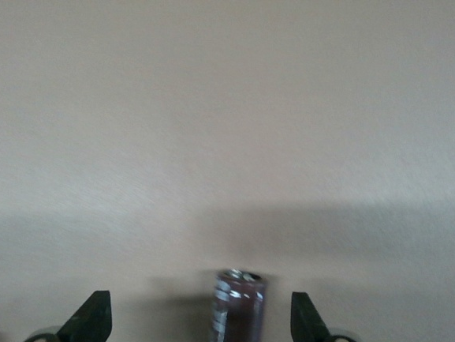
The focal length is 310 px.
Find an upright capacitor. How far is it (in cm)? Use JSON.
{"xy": [236, 324], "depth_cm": 16.0}
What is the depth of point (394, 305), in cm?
18.3
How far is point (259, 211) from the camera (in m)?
0.190
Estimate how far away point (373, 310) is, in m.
0.183
